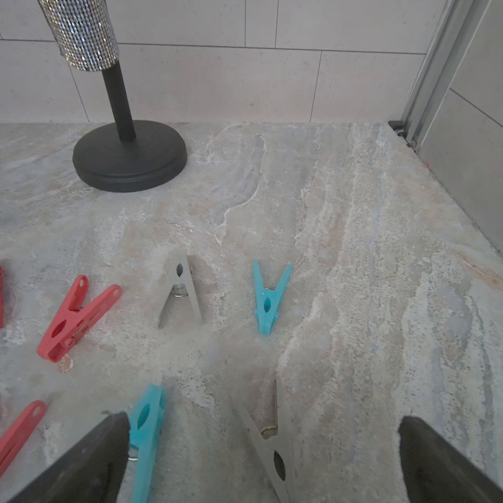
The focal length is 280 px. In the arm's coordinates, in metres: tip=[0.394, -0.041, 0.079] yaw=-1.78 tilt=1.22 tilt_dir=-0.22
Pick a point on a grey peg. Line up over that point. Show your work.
Grey peg: at (273, 440)
Where the gripper would land: (259, 465)
Gap right in the picture ≈ 0.007 m
Gap up in the picture ≈ 0.010 m
Picture right, in the arm's axes = (cos(yaw), sin(yaw)) = (cos(-1.78), sin(-1.78)) = (-0.208, -0.978)
Picture up, in the arm's axes = (-sin(yaw), cos(yaw)) = (0.978, -0.208)
Move = gap right * picture right + gap up * picture up = 0.007 * (-0.208, -0.978) + 0.010 * (0.978, -0.208) = (0.008, -0.009) m
Target = tip + move = (0.394, -0.041) + (0.008, -0.009) = (0.402, -0.050) m
Distance to move = sqrt(0.008^2 + (-0.009)^2) = 0.012 m
Already lined up (within 0.02 m)? 0.012 < 0.02, so yes
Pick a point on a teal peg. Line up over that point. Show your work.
Teal peg: at (145, 429)
Where the gripper would land: (259, 465)
Gap right in the picture ≈ -0.057 m
Gap up in the picture ≈ 0.012 m
Picture right, in the arm's axes = (cos(yaw), sin(yaw)) = (cos(-1.78), sin(-1.78)) = (-0.208, -0.978)
Picture up, in the arm's axes = (-sin(yaw), cos(yaw)) = (0.978, -0.208)
Move = gap right * picture right + gap up * picture up = -0.057 * (-0.208, -0.978) + 0.012 * (0.978, -0.208) = (0.024, 0.053) m
Target = tip + move = (0.394, -0.041) + (0.024, 0.053) = (0.418, 0.012) m
Distance to move = sqrt(0.024^2 + 0.053^2) = 0.058 m
Already lined up (within 0.02 m)? 0.058 >= 0.02, so no
